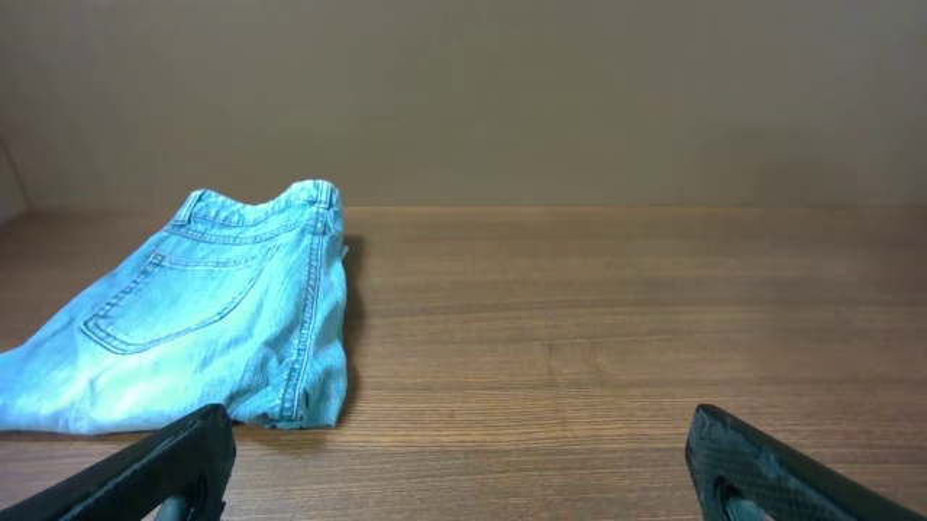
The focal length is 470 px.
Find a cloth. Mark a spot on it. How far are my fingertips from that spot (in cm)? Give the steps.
Where the fingertips would meet: at (459, 427), depth ≈ 9.5 cm
Cloth: at (204, 326), depth ≈ 34.2 cm
Forward = object depth - fingertip depth = 34.2 - 9.5 = 24.7 cm
Right of the fingertips ≈ -18.9 cm
Down from the fingertips ≈ 1.4 cm
Total distance = √(forward² + right² + down²) = √(24.7² + (-18.9)² + 1.4²) = 31.1 cm
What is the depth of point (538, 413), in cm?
32.3
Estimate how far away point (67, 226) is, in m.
0.562
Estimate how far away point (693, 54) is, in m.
0.532
